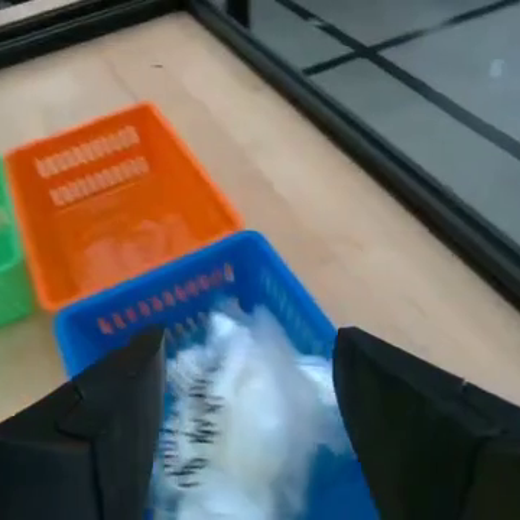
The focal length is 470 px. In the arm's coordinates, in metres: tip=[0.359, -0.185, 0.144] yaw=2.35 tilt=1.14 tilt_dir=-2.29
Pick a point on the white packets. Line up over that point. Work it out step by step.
White packets: at (241, 412)
Where the gripper would land: (263, 484)
Offset right in the image ≈ -0.007 m
Offset up in the image ≈ 0.025 m
Image right, in the arm's axes = (cos(yaw), sin(yaw)) = (cos(2.35), sin(2.35)) = (-0.703, 0.711)
Image up, in the arm's axes = (-sin(yaw), cos(yaw)) = (-0.711, -0.703)
Move = offset right × image right + offset up × image up = -0.007 × (-0.703, 0.711) + 0.025 × (-0.711, -0.703) = (-0.013, -0.023) m
Goal = tip + move = (0.359, -0.185) + (-0.013, -0.023) = (0.346, -0.208) m
Distance to move = √((-0.013)² + (-0.023)²) = 0.026 m
Lined up before the move (within 0.02 m)? 0.026 ≥ 0.02, so no
